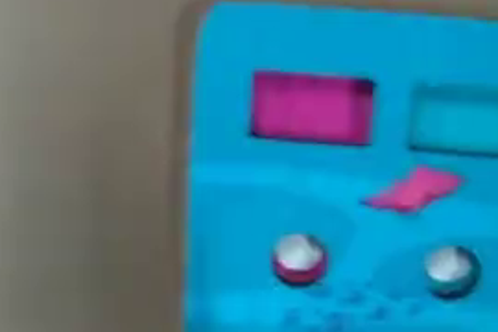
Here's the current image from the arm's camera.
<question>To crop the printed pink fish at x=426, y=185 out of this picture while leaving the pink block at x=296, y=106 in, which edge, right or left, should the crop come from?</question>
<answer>right</answer>
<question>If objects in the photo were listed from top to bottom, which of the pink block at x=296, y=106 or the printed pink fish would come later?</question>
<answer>the printed pink fish</answer>
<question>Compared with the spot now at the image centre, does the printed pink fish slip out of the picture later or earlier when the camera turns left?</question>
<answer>earlier</answer>
